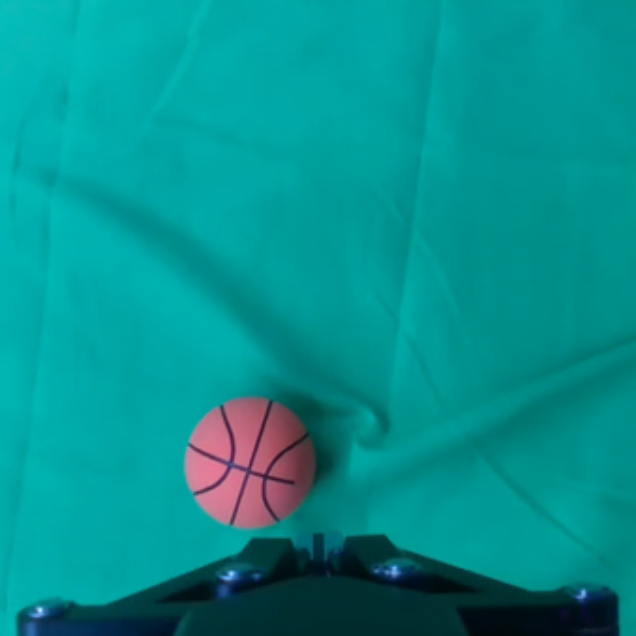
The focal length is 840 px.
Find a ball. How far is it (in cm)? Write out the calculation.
Pixel: (250, 453)
Opposite edges: (186, 463), (314, 463)
Size in the image = 314 - 186 = 128 px
True size ≈ 5.6 cm
Depth = focal length × true size / size in the image = 840 × 5.6 / 128 = 36.8 cm
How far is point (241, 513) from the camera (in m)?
0.367
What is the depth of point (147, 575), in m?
0.416
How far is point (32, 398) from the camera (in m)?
0.417
